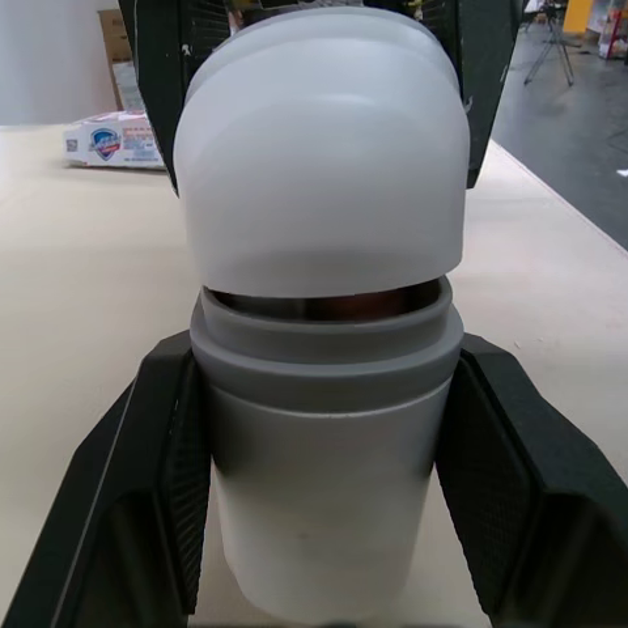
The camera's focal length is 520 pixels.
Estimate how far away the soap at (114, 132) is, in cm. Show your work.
Real span ~ 4.3 cm
Endpoints: (113, 167), (116, 112)
Apparent span = sqrt((116 - 113)**2 + (167 - 112)**2) = 55 px
Distance from the camera = focal length * real span / apparent span = 520 * 4.3 / 55 = 40.7 cm
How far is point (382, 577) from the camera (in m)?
0.091
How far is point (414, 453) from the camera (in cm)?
7.7
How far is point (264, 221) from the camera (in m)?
0.061
